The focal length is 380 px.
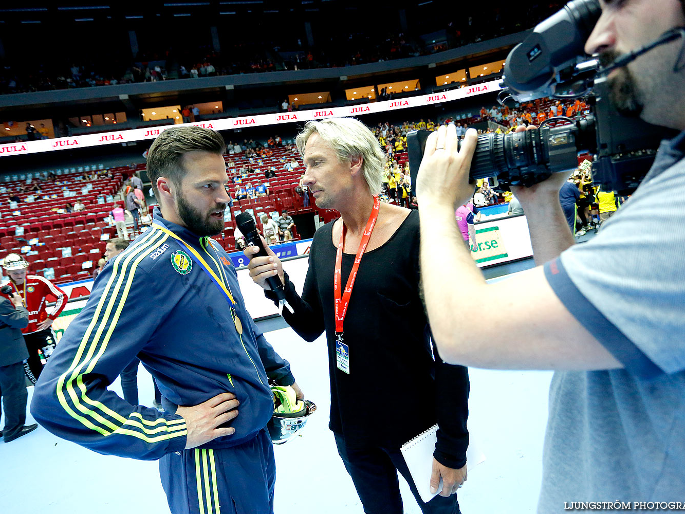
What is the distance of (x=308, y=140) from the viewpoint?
1692 millimetres

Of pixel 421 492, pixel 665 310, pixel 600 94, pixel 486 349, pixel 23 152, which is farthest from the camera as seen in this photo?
pixel 23 152

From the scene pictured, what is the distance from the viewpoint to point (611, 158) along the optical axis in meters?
0.65

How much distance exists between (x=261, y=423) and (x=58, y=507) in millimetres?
2383

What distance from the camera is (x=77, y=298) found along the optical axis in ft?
17.4

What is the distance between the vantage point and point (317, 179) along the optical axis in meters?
1.60

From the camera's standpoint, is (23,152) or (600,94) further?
(23,152)

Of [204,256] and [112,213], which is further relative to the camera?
[112,213]

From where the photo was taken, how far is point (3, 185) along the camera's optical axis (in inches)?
713

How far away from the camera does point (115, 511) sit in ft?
8.12

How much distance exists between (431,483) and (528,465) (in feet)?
4.72

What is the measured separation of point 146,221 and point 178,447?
11.3 meters

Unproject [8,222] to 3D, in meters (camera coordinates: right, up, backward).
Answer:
(-11.54, 1.18, -12.68)

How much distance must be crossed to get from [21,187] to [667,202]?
23309 millimetres

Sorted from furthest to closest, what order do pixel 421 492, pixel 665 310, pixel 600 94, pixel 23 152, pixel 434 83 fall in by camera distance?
pixel 434 83 → pixel 23 152 → pixel 421 492 → pixel 600 94 → pixel 665 310

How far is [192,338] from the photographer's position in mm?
1239

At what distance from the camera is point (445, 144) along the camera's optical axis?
2.43 feet

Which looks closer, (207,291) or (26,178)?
(207,291)

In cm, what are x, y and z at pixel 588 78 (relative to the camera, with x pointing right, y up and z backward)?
(49, 36, -77)

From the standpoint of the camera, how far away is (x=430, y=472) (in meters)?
1.32

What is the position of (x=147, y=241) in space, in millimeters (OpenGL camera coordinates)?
(-668, 52, -1273)

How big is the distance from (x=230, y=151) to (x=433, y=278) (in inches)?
924

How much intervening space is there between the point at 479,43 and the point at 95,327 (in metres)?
28.3
